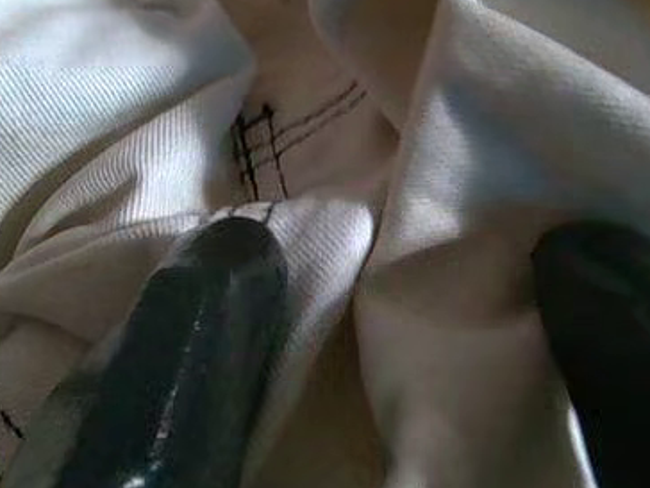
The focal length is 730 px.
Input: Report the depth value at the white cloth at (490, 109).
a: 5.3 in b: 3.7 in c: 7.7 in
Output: b
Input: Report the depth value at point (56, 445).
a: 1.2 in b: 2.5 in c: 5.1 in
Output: b
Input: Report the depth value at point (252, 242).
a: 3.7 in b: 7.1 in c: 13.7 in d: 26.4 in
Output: a
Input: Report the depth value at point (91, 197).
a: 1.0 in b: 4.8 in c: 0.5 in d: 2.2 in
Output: b
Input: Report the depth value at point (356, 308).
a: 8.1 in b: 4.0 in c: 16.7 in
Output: b
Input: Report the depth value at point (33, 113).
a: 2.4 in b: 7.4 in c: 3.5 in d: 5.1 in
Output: d
